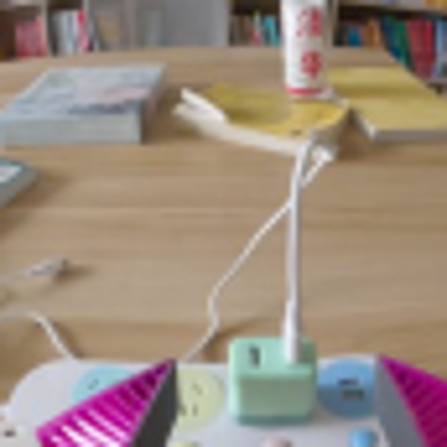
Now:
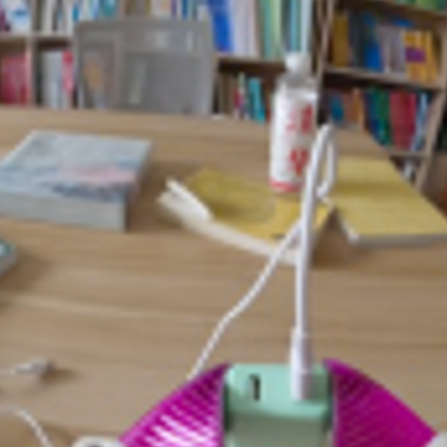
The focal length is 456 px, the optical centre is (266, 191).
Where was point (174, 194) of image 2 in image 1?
[189, 105]
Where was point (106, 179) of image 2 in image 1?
[121, 97]
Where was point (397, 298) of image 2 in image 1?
[421, 185]
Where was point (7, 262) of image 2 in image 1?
[25, 181]
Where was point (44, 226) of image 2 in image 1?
[61, 148]
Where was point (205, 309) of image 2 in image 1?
[224, 202]
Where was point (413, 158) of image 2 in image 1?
[436, 85]
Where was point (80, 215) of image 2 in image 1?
[97, 133]
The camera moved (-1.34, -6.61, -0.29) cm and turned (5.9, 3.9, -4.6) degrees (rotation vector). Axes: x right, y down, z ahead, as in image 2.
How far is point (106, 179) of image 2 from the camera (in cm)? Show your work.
Match in image 1: (121, 97)
Lens distortion: too large to triangulate
Depth ≈ 57.2 cm
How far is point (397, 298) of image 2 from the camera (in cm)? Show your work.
Match in image 1: (421, 185)
Lens distortion: too large to triangulate
Depth ≈ 49.5 cm
